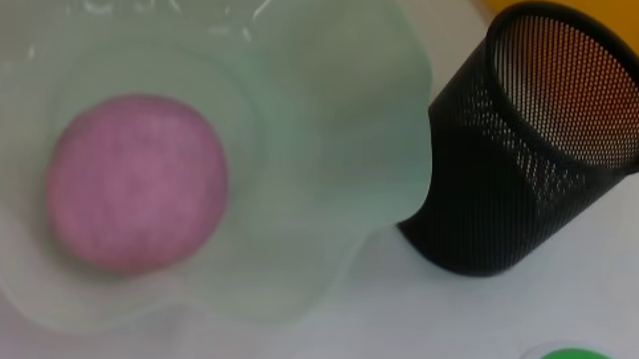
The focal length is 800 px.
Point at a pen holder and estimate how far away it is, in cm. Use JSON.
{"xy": [550, 114], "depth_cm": 37.5}
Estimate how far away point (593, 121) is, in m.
0.362
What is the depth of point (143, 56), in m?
0.369
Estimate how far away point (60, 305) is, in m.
0.256
